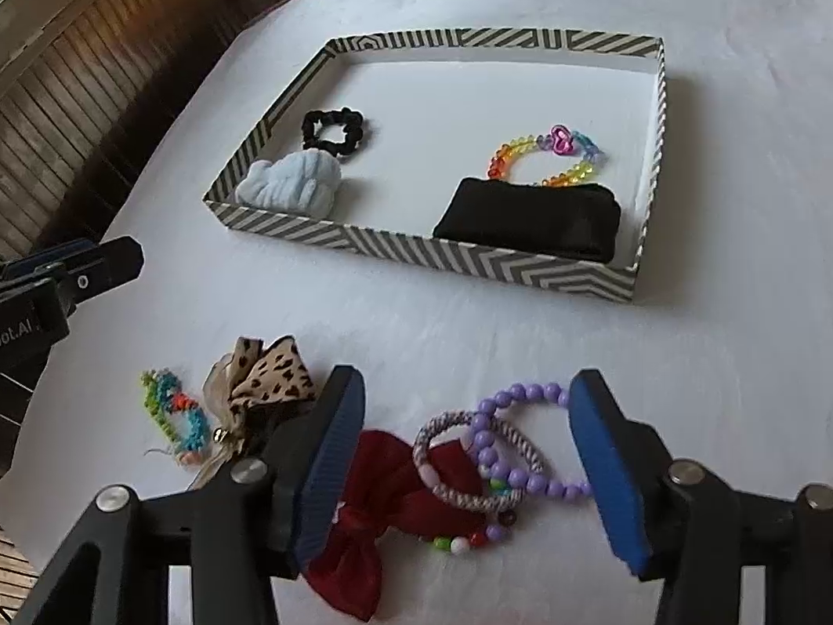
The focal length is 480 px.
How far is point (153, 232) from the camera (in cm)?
40.5
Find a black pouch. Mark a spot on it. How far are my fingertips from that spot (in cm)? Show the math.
Where the fingertips would meet: at (466, 386), depth: about 12.9 cm
Black pouch: at (572, 223), depth: about 26.5 cm
Ahead = object depth - fingertip depth = 26.5 - 12.9 = 13.6 cm
Right of the fingertips: about 6.0 cm
Down from the fingertips: about -5.4 cm
Straight-line distance = sqrt(ahead^2 + right^2 + down^2) = sqrt(13.6^2 + 6.0^2 + (-5.4)^2) = 15.8 cm
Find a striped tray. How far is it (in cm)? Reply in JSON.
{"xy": [437, 254], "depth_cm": 28.4}
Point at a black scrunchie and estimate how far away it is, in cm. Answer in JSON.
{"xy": [346, 116], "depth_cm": 39.6}
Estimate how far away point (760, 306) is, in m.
0.239
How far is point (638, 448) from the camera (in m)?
0.083
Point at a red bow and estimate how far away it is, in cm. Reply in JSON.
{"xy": [385, 495], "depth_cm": 20.6}
